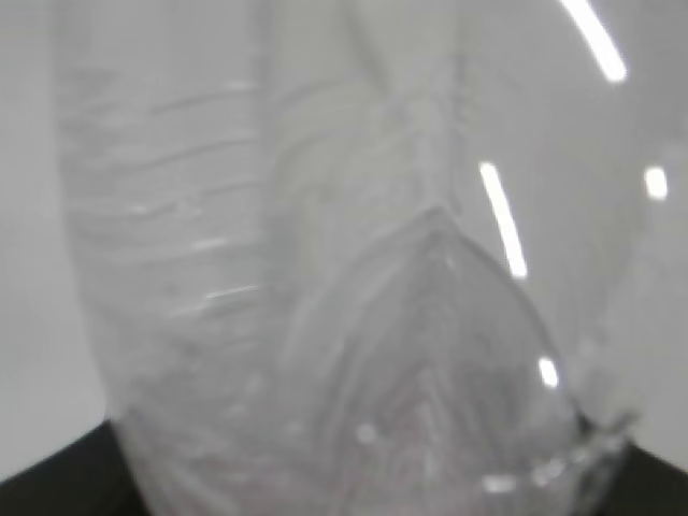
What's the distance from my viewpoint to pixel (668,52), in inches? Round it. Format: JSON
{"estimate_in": 16}
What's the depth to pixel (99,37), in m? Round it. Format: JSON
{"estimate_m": 0.42}
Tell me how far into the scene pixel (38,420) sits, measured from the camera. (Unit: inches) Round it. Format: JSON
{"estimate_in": 16}
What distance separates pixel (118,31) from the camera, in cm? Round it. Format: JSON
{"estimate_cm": 43}
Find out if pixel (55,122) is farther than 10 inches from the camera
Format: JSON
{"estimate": true}
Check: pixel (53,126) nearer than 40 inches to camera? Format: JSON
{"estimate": true}
